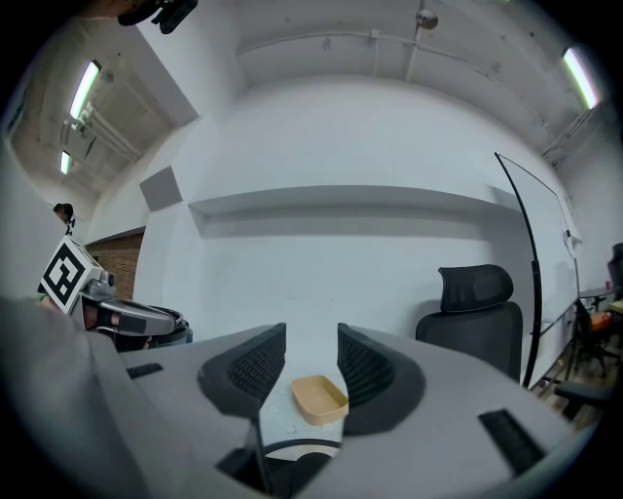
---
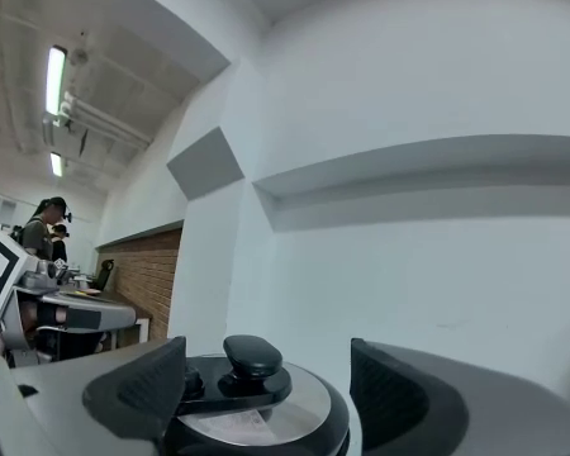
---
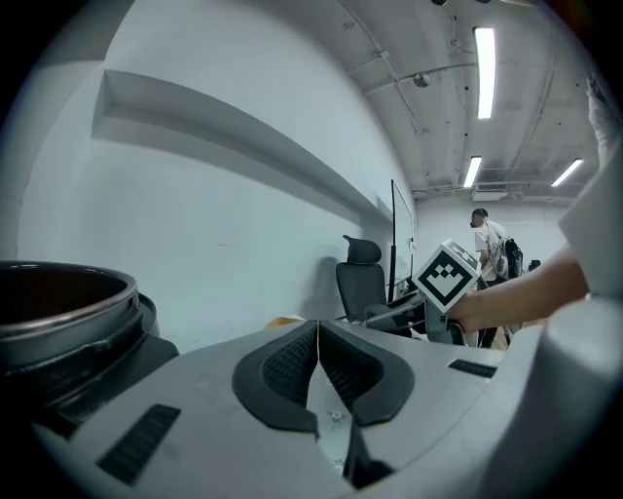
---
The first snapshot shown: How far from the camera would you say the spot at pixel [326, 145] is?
around 22.7 inches
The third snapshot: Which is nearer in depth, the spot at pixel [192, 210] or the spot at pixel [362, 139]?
the spot at pixel [192, 210]
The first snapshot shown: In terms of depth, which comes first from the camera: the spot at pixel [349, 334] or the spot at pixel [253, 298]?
the spot at pixel [349, 334]
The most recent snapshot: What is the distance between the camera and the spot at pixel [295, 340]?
around 3.1 inches
